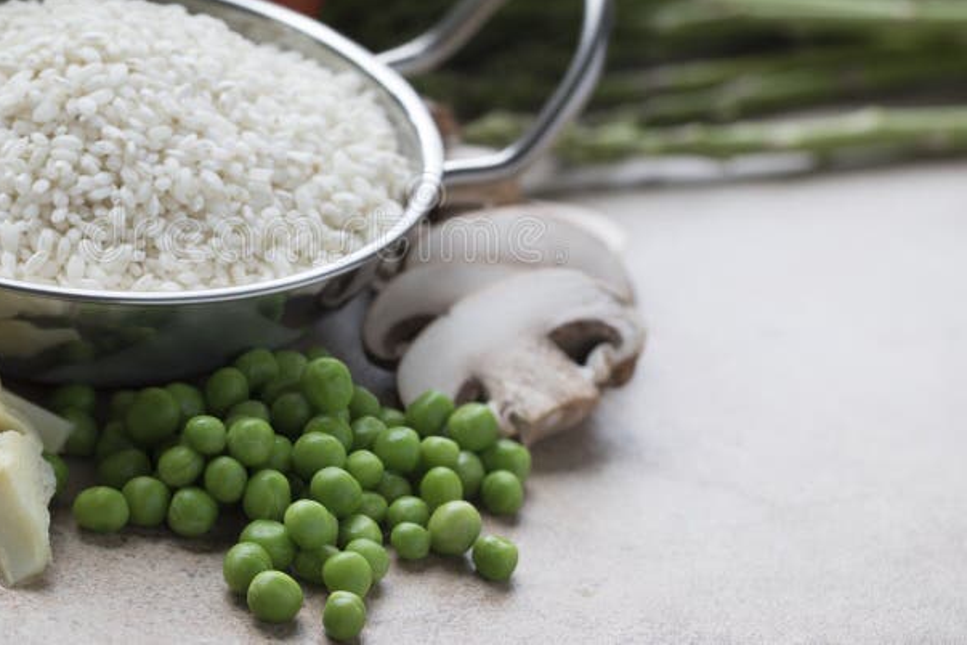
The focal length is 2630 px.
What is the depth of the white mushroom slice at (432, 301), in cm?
53.3
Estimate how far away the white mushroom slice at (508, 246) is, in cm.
54.4
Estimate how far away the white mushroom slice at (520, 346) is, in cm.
51.8
